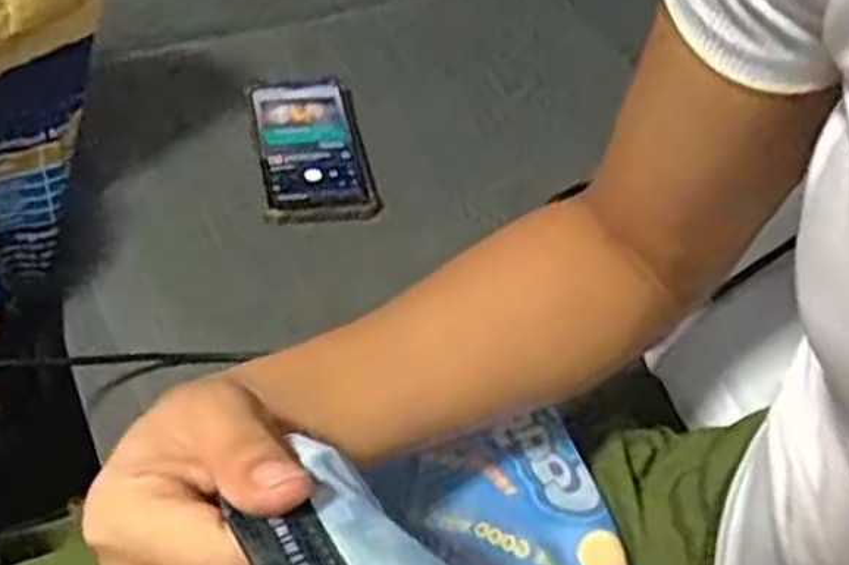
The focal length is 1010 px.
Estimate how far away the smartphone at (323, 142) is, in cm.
75.9
